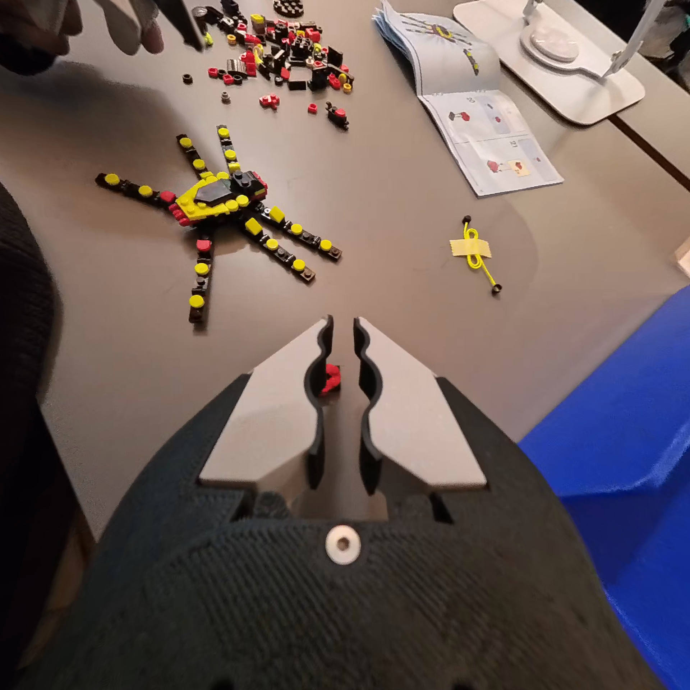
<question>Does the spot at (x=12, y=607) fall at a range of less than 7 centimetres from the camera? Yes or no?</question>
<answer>no</answer>
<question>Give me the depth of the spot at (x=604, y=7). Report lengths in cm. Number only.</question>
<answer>129.1</answer>
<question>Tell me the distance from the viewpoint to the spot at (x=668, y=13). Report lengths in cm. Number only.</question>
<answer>207.3</answer>
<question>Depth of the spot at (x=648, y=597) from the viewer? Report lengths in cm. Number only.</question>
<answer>16.8</answer>
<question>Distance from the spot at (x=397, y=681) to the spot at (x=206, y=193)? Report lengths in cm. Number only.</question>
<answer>22.9</answer>
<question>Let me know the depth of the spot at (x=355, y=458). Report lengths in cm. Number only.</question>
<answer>17.0</answer>
